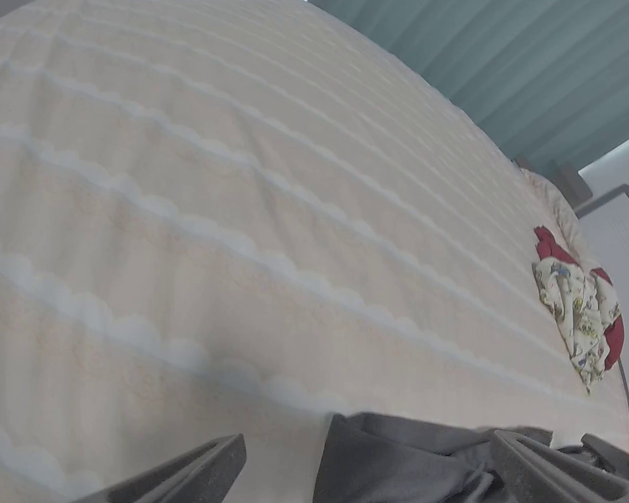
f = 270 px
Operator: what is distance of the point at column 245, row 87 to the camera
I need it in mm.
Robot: 288
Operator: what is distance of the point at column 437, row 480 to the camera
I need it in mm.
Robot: 111
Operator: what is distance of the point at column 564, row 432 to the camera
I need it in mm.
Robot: 227
